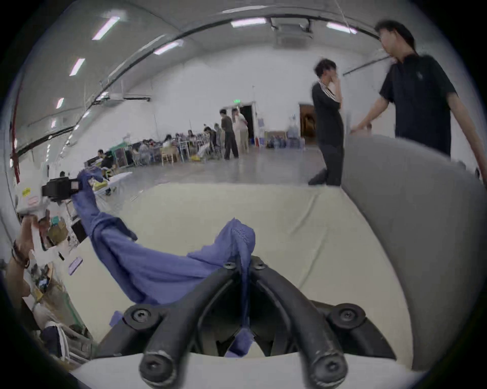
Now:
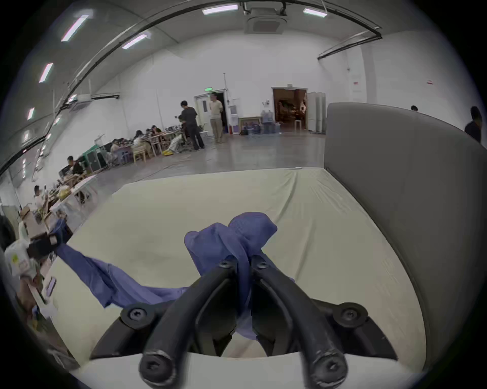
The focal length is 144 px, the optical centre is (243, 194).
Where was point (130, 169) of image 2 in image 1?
[157, 170]
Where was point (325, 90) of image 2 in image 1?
[349, 108]
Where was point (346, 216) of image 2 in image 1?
[354, 230]
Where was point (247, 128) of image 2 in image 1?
[273, 141]
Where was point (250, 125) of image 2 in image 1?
[276, 139]
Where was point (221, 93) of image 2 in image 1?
[249, 106]
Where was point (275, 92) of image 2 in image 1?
[301, 107]
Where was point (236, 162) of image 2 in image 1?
[260, 174]
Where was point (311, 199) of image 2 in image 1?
[326, 214]
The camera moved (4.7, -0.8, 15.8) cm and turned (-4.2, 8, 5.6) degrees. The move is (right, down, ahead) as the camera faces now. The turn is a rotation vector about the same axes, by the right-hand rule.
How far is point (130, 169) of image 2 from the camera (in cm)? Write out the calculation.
Match in image 1: (157, 170)
Lens distortion: too large to triangulate
Depth by eye ≈ 383.4 cm
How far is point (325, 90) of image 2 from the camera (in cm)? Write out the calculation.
Match in image 1: (349, 108)
Lens distortion: too large to triangulate
Depth by eye ≈ 491.0 cm
